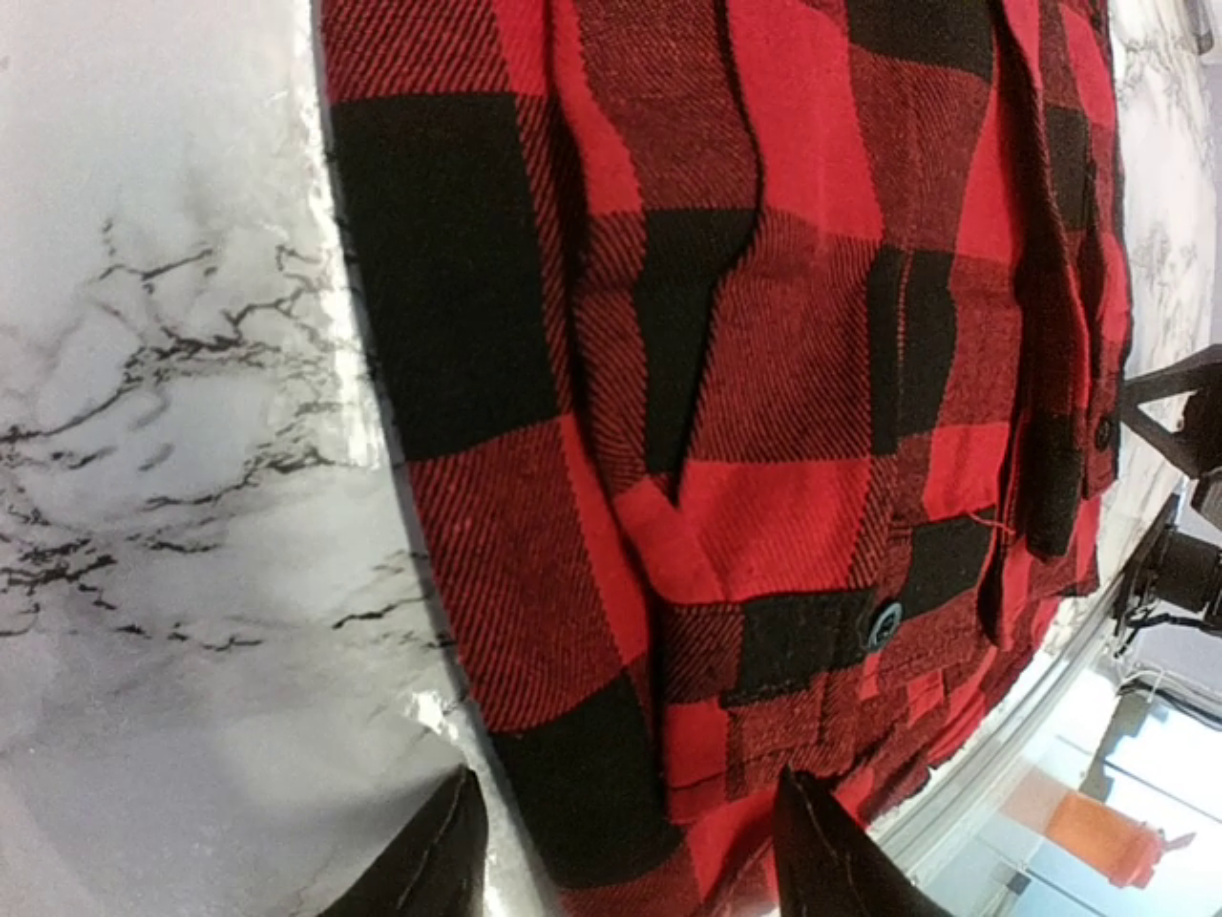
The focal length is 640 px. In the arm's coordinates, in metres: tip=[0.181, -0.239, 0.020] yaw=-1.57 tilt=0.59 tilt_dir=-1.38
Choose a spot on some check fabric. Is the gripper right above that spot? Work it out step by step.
Check fabric: pixel (749, 285)
Going straight down, the gripper lands at: (621, 798)
Gap right in the image ≈ 0.025 m
Gap up in the image ≈ 0.076 m
Image right, in the arm's axes = (cos(yaw), sin(yaw)) = (cos(-1.57), sin(-1.57)) = (0.001, -1.000)
Image up, in the arm's axes = (-sin(yaw), cos(yaw)) = (1.000, 0.001)
Move = gap right · image right + gap up · image up = 0.025 · (0.001, -1.000) + 0.076 · (1.000, 0.001) = (0.076, -0.025) m
Goal = tip + move = (0.181, -0.239) + (0.076, -0.025) = (0.257, -0.264) m
Distance to move = √(0.076² + (-0.025)²) = 0.080 m
Lined up (within 0.02 m)? 0.080 ≥ 0.02, so no
